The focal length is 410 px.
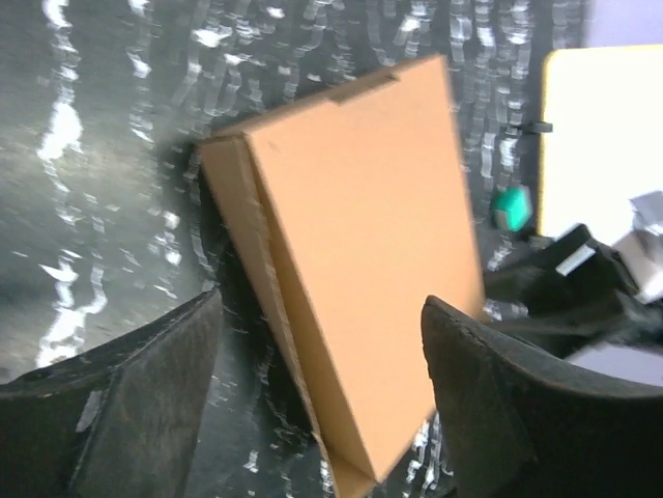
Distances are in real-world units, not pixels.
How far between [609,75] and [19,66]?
24.32 inches

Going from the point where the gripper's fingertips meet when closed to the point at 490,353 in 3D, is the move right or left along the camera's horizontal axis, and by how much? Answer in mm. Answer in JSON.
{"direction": "right", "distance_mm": 38}

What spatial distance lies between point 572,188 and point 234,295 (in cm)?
48.9

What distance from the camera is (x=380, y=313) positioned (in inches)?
10.84

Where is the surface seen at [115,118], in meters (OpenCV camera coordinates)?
(-0.108, -0.069, 0.209)

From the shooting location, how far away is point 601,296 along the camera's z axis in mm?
333

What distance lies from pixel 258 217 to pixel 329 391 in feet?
0.44

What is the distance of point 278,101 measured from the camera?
0.28 meters

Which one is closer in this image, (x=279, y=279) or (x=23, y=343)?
(x=23, y=343)

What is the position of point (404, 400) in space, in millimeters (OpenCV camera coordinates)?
(60, 111, 303)

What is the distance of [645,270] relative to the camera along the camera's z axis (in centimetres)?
31.7

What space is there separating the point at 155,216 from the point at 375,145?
0.452 feet

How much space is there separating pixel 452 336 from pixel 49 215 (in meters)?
0.19

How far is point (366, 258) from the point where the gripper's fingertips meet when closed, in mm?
115

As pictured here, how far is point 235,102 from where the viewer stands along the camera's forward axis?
0.26m

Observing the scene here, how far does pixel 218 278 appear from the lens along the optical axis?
0.849 feet

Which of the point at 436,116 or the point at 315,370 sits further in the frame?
the point at 436,116

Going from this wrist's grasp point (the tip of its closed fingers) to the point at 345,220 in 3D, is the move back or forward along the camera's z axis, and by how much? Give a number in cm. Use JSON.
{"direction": "forward", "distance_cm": 9.4}

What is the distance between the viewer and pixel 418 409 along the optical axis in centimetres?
31.8

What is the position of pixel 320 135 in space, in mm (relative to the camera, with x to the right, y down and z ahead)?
(-2, -64, 223)

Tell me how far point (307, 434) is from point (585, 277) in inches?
10.87

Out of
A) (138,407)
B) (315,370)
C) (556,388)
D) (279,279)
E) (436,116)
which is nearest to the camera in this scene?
(556,388)

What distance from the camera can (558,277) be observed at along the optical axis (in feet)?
1.23

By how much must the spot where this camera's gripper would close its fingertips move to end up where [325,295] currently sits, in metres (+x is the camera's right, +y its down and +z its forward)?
(0.003, 0.006, 0.090)

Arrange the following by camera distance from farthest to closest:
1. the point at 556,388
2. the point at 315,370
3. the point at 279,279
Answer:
the point at 315,370
the point at 279,279
the point at 556,388

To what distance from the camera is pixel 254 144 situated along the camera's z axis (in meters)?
0.20

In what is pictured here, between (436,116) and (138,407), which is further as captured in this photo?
(436,116)
